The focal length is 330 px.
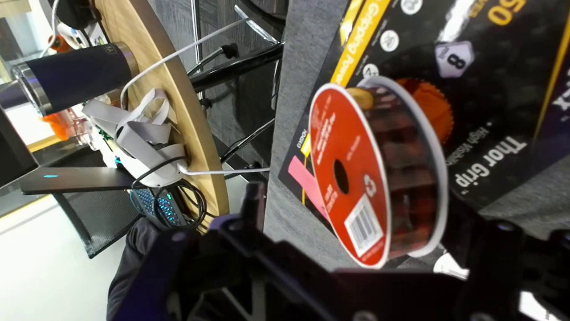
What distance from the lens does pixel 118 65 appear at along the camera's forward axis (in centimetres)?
56.1

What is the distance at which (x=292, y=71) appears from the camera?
32.8 cm

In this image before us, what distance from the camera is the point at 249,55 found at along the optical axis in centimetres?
113.1

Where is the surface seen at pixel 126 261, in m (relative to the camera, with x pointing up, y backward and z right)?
(-0.316, -1.042, -0.504)

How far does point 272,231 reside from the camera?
0.509 m

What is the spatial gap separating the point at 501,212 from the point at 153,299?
0.819 ft

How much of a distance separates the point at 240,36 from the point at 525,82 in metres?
1.395

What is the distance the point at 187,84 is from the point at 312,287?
0.493 meters

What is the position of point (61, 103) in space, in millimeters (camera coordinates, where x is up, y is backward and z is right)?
(93, -519, -354)

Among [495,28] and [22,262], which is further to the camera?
[22,262]

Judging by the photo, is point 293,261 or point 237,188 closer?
point 293,261

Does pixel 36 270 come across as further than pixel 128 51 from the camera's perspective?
Yes

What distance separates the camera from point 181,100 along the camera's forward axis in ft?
1.695

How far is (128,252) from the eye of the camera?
1052 millimetres

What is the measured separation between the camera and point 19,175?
1.789 feet

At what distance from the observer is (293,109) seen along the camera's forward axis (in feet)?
1.153

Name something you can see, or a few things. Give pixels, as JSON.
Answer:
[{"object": "red tape", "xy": [351, 187]}]

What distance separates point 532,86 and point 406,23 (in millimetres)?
63
